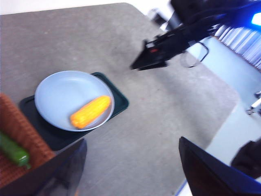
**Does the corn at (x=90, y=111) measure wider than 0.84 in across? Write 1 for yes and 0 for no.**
1

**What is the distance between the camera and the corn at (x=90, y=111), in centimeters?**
Roughly 50.3 cm from the viewpoint.

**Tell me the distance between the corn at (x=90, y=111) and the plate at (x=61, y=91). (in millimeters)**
Somewhere around 116 mm.

